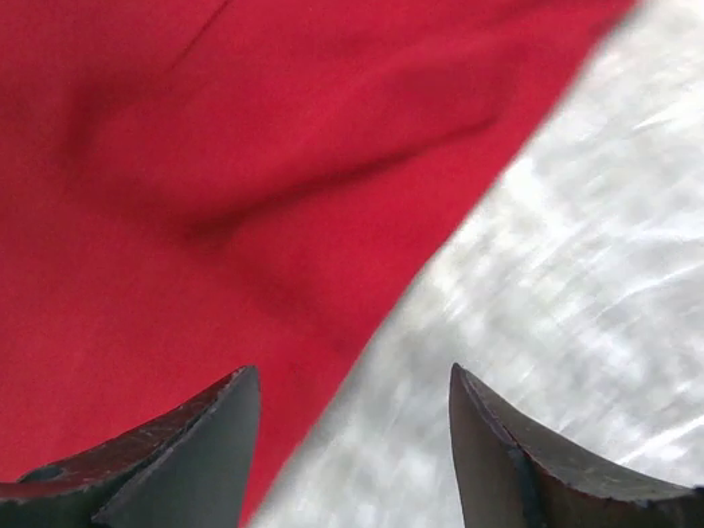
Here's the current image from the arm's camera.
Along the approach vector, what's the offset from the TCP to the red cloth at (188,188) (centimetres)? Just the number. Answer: 10.1
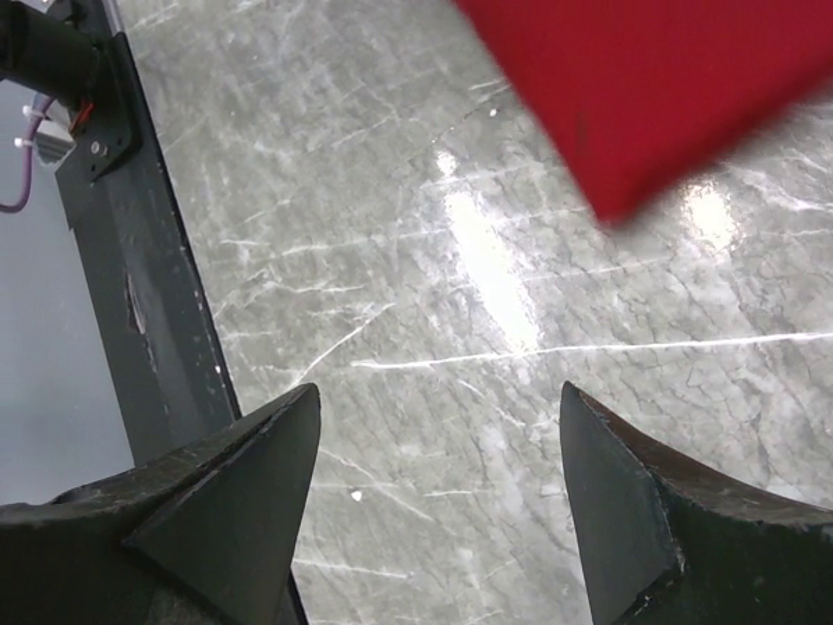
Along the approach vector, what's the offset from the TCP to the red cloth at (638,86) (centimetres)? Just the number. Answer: 18.7
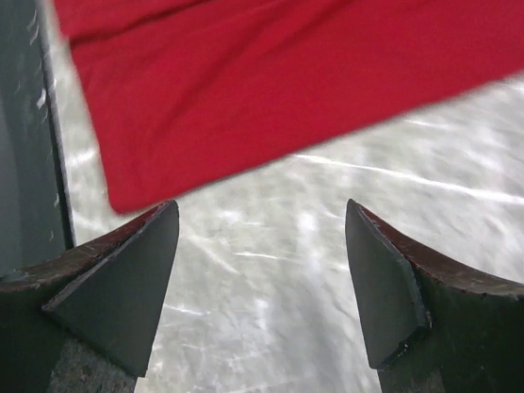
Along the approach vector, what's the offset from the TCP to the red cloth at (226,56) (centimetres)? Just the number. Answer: 15.6
